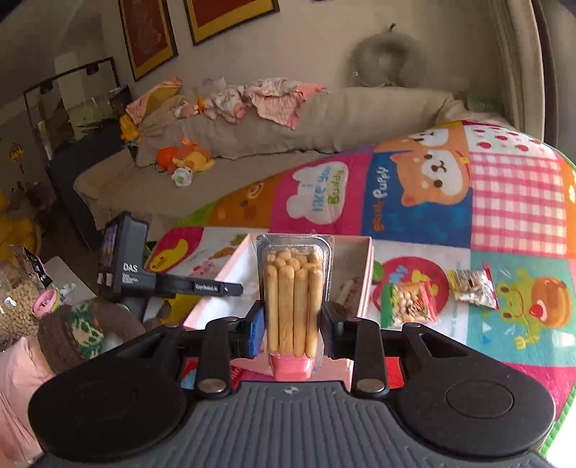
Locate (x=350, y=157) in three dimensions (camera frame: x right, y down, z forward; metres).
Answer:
(0.123, -0.179, 0.536)

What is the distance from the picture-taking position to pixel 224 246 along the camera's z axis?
1.921ft

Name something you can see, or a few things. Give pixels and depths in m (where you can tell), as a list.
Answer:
- green snack bag (409, 302): 0.320 m
- pink box (367, 274): 0.304 m
- sofa (324, 119): 1.085 m
- clear snack packet (472, 284)

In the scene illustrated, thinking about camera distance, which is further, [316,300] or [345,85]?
[345,85]

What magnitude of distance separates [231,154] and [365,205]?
1.186 metres

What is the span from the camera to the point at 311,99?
107.5 centimetres

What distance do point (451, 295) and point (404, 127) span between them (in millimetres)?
823

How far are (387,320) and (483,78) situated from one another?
1167 mm

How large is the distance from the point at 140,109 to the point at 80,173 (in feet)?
2.419

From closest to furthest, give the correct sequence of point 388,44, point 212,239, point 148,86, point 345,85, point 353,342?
point 353,342, point 212,239, point 388,44, point 345,85, point 148,86

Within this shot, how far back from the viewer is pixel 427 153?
0.443 metres

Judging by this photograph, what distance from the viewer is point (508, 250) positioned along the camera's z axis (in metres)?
0.333

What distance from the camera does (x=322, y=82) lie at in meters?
1.190

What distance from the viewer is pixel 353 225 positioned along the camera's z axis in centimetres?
48.1

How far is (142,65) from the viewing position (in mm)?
1691

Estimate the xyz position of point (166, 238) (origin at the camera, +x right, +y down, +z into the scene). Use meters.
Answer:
(-0.372, -0.012, 0.743)

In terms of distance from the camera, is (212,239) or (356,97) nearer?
(212,239)

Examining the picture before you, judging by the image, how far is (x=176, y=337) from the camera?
0.259 feet
